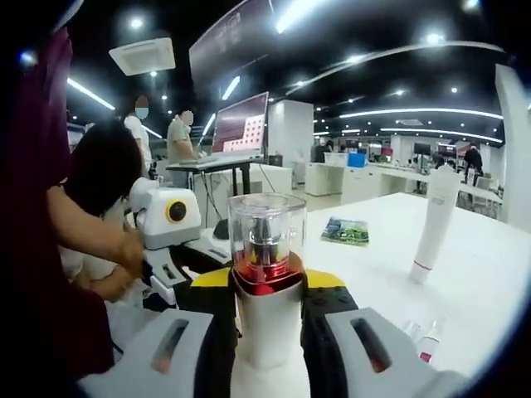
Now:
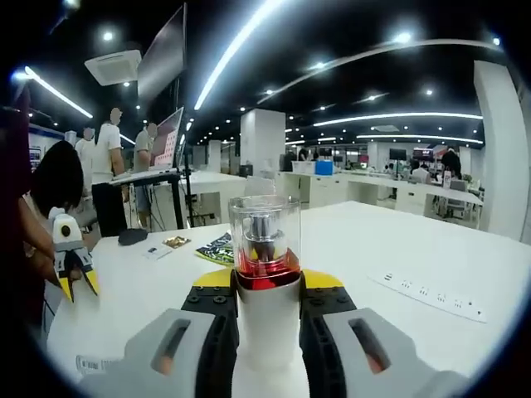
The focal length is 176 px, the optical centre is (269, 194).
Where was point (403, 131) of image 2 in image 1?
[427, 126]
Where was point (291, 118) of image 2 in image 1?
[318, 109]
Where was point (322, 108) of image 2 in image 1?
[349, 100]
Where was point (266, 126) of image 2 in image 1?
[295, 117]
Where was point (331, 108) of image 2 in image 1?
[358, 101]
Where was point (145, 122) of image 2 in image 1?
[170, 112]
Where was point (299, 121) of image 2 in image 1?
[325, 112]
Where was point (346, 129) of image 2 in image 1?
[371, 122]
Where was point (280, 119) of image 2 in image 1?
[308, 111]
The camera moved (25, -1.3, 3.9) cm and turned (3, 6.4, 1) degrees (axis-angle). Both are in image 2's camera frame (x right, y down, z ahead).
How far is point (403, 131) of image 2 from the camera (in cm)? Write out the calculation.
Same point in image 1: (427, 126)
Lens distortion: too large to triangulate
Depth ≈ 438.7 cm
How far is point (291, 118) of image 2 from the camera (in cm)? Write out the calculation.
Same point in image 1: (318, 109)
Lens distortion: too large to triangulate
Depth ≈ 518.4 cm
